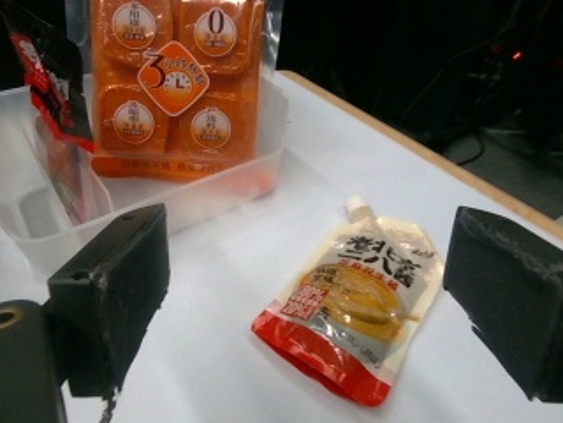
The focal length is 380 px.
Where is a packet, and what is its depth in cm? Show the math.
Pixel: (338, 323)
Edges: (310, 261), (411, 337)
Size in pixels = √((411 − 310)² + (337 − 261)²) = 126 px
Physical size ≈ 8.8 cm
Distance = focal length × physical size / size in pixels = 380 × 8.8 / 126 = 26.5 cm
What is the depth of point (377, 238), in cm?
31.6
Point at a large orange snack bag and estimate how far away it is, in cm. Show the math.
Pixel: (176, 48)
Edges: (94, 90), (257, 90)
Size in pixels = 257 − 94 = 163 px
Physical size ≈ 14.4 cm
Distance = focal length × physical size / size in pixels = 380 × 14.4 / 163 = 33.6 cm
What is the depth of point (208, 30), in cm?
31.9
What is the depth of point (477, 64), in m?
1.480
